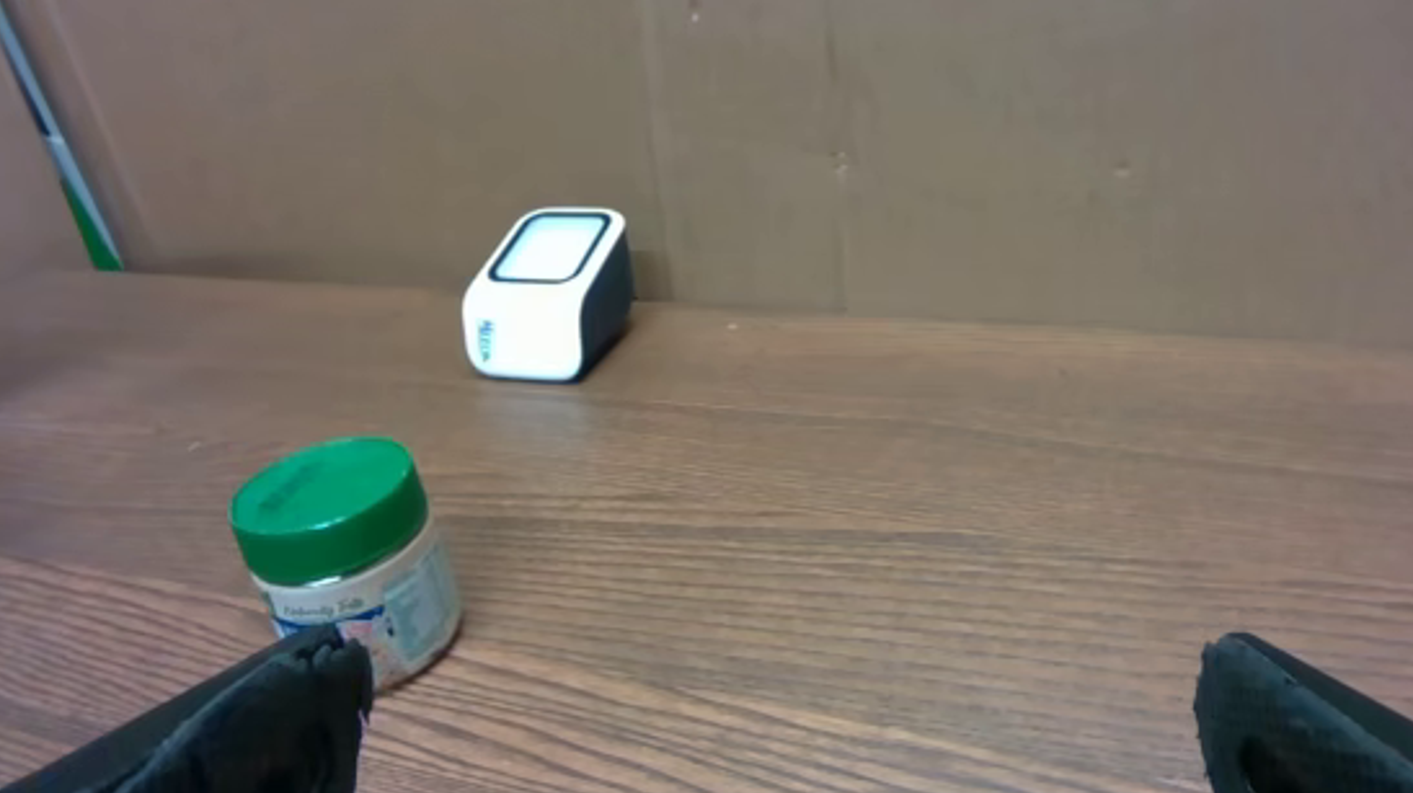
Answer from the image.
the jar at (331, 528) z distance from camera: 30 centimeters
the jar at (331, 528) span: 10 centimeters
